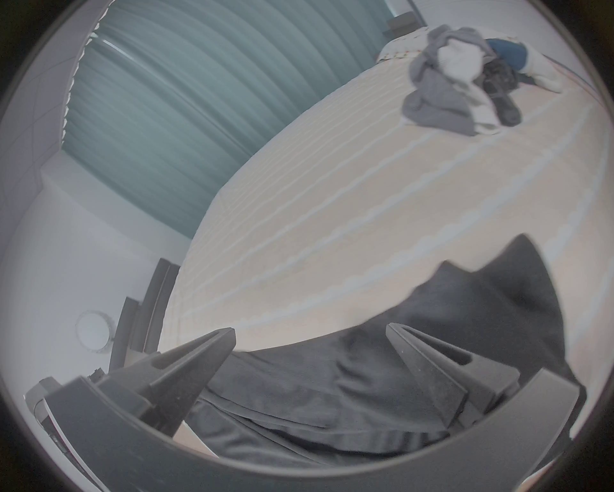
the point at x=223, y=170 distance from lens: 58.4 in
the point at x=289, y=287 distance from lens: 9.2 in
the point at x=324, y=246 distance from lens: 9.0 in
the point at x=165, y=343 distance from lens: 19.4 in
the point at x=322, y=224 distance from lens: 9.9 in
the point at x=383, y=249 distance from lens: 6.7 in
